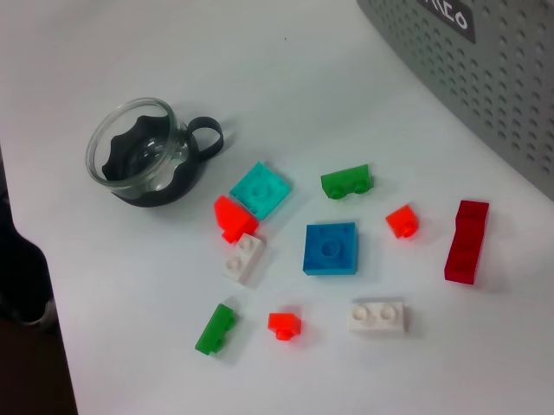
Is pixel <537, 343> or is the blue block at <329, 247> the farther one from the camera? Answer: blue block at <329, 247>
Looking at this photo, would you say pixel <323, 271> is nearer to the camera than pixel <540, 144>? Answer: no
What's the range from the camera to pixel <449, 204> in inches? Digits only. Answer: 12.7
